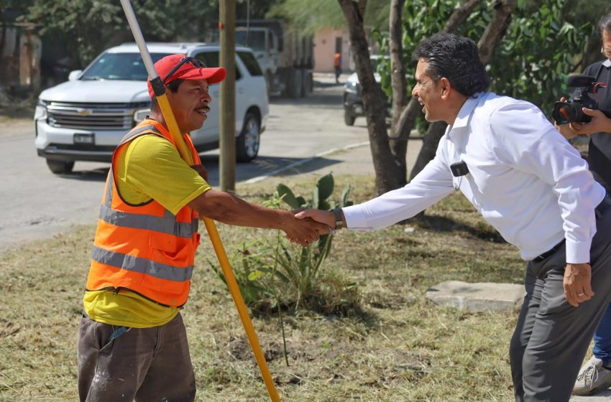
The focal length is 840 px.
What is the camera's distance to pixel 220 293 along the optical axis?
638cm

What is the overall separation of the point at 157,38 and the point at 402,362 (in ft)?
86.7

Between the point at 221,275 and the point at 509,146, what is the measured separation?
3.16 meters

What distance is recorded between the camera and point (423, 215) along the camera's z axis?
9211 mm

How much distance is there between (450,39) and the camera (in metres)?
3.36

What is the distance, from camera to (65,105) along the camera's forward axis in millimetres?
12078

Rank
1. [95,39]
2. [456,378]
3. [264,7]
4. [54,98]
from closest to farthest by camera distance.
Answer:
[456,378], [54,98], [95,39], [264,7]

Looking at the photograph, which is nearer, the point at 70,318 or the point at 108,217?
the point at 108,217

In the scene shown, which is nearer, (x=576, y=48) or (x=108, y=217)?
(x=108, y=217)

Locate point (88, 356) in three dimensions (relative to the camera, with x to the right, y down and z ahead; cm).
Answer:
(-87, 62, 336)

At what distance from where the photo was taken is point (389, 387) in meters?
4.77

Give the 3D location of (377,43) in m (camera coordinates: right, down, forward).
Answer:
(1.01, -2.20, 11.71)

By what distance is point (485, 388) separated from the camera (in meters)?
4.75

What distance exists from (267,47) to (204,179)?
27.1 meters

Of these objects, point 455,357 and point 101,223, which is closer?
point 101,223

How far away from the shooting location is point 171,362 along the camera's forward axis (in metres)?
3.58

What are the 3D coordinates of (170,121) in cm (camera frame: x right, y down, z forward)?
(-54, -32, 336)

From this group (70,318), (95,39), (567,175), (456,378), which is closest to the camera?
(567,175)

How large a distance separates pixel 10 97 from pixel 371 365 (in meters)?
21.9

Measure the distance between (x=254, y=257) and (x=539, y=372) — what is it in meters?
2.80

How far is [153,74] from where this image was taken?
132 inches

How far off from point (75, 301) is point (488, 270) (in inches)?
140

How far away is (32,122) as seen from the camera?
20.5m
